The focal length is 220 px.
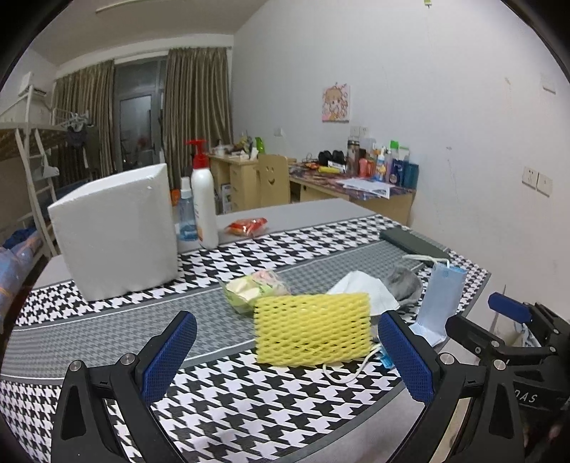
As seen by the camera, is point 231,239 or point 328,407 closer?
point 328,407

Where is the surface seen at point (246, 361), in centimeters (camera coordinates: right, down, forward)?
(-4.0, 11.3, 19.5)

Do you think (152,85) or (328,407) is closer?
(328,407)

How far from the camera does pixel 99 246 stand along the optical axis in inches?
8.36

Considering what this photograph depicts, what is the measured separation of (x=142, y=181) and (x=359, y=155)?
126.8 cm

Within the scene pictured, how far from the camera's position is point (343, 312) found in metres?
0.196

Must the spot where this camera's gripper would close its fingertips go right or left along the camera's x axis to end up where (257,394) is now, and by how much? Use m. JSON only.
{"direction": "left", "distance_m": 0.026}

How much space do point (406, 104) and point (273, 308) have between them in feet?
4.364

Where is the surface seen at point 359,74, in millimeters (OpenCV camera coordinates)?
(497, -1186, 1095)

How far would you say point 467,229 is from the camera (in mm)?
834

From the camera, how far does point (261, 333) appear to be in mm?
200

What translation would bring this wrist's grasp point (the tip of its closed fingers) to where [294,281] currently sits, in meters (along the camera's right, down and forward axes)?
(0.011, 0.015, 0.186)

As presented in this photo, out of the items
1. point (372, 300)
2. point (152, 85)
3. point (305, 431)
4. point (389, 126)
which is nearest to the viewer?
point (305, 431)

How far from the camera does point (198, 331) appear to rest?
0.739ft

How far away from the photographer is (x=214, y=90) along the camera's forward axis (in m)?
2.877

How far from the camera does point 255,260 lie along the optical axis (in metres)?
0.365

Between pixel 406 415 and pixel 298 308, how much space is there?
153 millimetres

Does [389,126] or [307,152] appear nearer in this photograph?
[389,126]

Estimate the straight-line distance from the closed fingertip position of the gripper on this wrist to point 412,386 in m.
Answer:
0.086

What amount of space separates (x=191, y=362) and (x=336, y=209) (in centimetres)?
53.9

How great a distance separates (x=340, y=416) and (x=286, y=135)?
7.545 ft

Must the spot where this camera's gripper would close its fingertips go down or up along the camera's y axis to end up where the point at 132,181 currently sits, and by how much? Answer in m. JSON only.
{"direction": "up", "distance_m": 0.113}

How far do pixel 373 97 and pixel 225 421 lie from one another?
158.7cm

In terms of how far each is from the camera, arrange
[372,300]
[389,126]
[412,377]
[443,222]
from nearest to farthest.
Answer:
[412,377]
[372,300]
[443,222]
[389,126]

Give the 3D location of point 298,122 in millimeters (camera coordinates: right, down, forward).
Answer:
(106, -1179, 1825)

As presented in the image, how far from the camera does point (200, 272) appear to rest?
326mm

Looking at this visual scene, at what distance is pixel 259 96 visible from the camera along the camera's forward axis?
2.290 m
